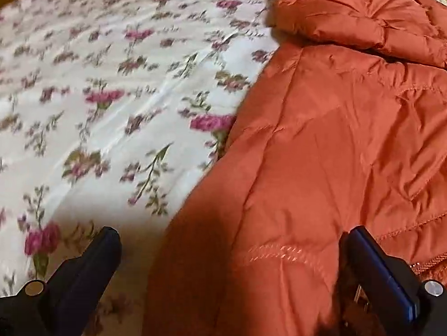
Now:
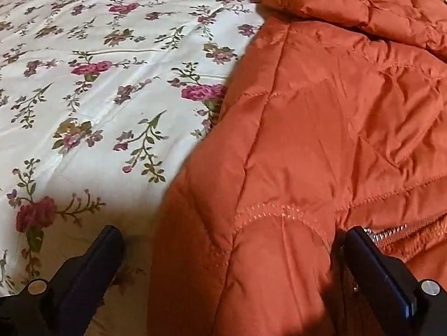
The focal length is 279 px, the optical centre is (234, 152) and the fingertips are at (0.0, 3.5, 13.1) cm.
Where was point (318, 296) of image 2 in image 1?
[314, 335]
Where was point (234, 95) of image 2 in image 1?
[239, 128]
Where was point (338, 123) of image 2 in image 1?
[348, 156]
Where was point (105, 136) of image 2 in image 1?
[113, 167]
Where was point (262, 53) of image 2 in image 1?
[270, 82]
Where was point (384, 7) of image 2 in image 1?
[400, 27]
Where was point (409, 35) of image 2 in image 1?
[427, 54]
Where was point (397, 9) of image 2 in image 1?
[413, 27]
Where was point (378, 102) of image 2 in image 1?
[394, 130]
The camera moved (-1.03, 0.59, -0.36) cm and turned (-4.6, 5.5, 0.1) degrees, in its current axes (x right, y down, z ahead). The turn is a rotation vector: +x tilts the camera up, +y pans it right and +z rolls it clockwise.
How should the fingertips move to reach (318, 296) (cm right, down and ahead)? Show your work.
Same point in image 1: (314, 335)
Lens distortion: too large to triangulate
Estimated depth ≈ 8.6 cm
Right of the camera ≈ 3.0 cm
Down from the camera ≈ 5.0 cm
From the fingertips = (right, down, depth) - fingertips = (3.0, 5.0, 8.6) - (0.0, 3.5, 13.1) = (3.0, 1.5, -4.5) cm
Between the fingers? maybe
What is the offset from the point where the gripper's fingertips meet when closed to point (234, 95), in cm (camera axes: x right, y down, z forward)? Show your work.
Same point in image 1: (239, 128)
Lens distortion: small
With the camera's turn undone = (239, 128) rotated by (4.6, -5.5, -0.1) degrees = (212, 105)
Disparity in x = 212 - 234 = -22 px
Pixels from centre = 212 - 234 = -22 px
Depth = (focal length × move right - pixels from centre × move ahead) / disparity = (279 × (-1.03) - (-22) × (-0.36)) / (-22) = (-287.37 - 7.92) / (-22) = -295.29 / (-22) = 13.4 cm
Right of the camera = (x - centre x) × depth / focal length = (234 - 234) × 13.4 / 279 = 0.0 cm
Down from the camera = (y - centre y) × depth / focal length = (95 - 152) × 13.4 / 279 = -2.7 cm
From the fingertips = (right, down, depth) - fingertips = (0.0, -2.7, 13.4) - (0.0, 3.5, 13.1) = (0.0, -6.2, 0.3) cm
Between the fingers? no
